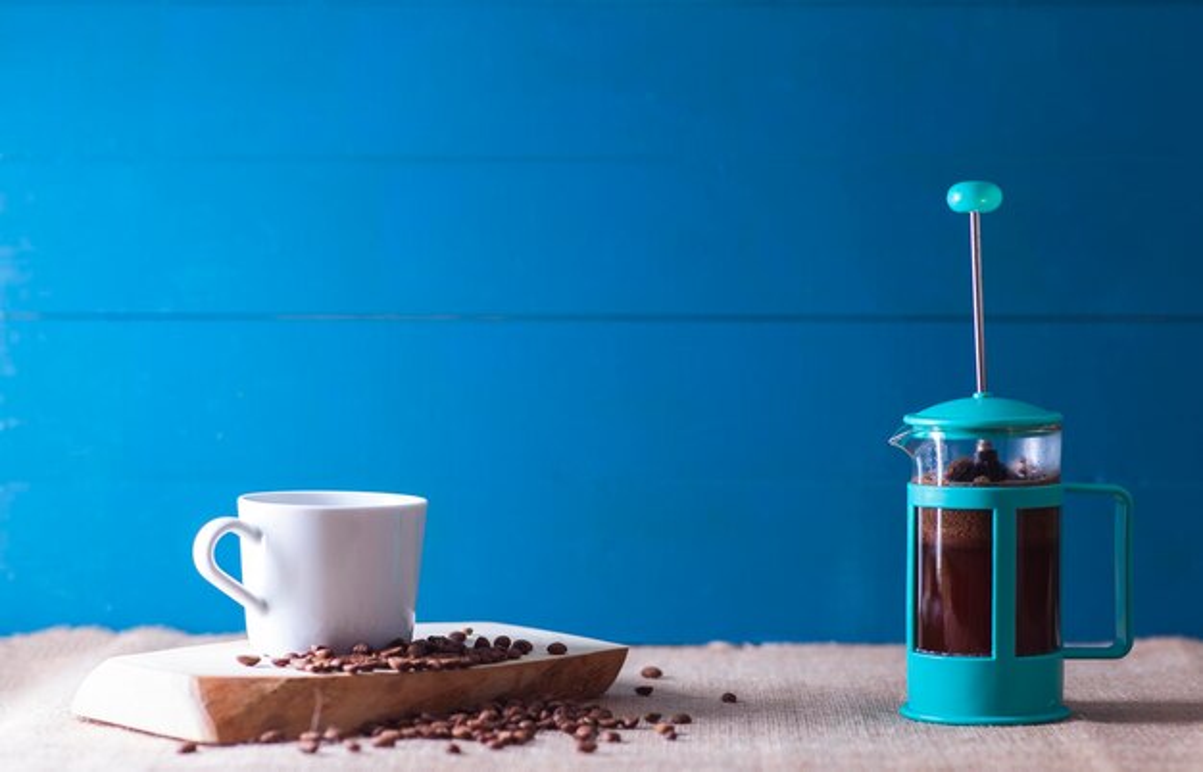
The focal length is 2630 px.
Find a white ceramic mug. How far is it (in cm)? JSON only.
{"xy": [321, 567], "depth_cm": 129.3}
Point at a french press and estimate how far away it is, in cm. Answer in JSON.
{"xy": [994, 544], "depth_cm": 129.6}
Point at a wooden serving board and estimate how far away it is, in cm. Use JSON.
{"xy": [337, 699], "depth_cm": 125.8}
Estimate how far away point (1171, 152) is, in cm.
161.6
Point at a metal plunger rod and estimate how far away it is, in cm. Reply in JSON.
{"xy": [975, 212], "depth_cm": 134.9}
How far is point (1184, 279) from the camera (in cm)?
161.6
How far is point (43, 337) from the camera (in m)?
1.647
